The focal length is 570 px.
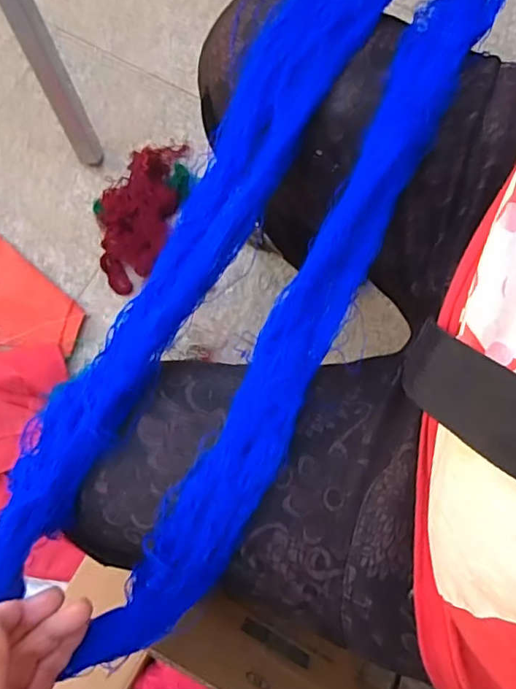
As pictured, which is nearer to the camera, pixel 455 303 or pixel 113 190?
pixel 455 303

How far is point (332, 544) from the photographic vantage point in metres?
0.32

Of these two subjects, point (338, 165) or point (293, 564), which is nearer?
point (293, 564)

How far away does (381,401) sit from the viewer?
0.36 metres

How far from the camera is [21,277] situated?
881mm

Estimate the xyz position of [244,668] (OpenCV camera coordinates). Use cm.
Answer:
(-0.9, 27.2, 48.5)

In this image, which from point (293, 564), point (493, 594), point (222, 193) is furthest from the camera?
point (222, 193)

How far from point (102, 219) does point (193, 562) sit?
65.1 centimetres

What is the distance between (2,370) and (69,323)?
109 mm

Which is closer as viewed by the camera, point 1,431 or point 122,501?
point 122,501

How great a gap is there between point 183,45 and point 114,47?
0.12m

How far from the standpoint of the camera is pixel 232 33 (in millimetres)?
387

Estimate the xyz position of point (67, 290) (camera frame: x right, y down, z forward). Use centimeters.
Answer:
(-28.1, -8.3, 88.3)

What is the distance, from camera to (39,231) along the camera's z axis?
0.90 m

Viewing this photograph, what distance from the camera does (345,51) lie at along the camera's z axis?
0.36m

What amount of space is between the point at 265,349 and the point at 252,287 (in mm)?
522

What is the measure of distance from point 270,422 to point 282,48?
0.784ft

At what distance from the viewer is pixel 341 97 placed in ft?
1.21

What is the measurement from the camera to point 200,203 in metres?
0.38

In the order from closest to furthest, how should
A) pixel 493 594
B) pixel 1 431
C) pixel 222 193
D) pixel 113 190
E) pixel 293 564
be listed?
pixel 493 594 → pixel 293 564 → pixel 222 193 → pixel 1 431 → pixel 113 190

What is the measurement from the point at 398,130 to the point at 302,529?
249 millimetres

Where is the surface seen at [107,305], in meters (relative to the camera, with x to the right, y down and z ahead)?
(-0.219, -0.059, 0.871)

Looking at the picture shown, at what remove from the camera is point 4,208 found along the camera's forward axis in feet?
3.04
